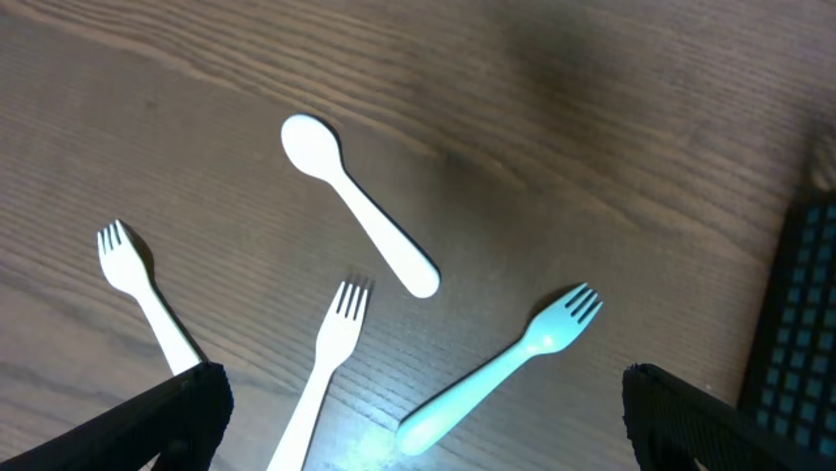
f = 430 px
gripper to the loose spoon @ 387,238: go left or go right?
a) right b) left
b

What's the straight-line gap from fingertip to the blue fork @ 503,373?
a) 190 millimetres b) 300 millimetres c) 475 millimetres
a

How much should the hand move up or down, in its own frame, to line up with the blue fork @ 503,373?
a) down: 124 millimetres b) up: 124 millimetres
a

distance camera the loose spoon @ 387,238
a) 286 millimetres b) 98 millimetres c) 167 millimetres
a

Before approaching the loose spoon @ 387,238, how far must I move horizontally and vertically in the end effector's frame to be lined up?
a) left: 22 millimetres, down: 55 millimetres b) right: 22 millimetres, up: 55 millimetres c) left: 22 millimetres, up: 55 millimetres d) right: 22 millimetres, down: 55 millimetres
a

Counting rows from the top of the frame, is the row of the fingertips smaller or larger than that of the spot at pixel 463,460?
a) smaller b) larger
a

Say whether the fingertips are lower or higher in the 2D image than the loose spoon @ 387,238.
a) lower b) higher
a

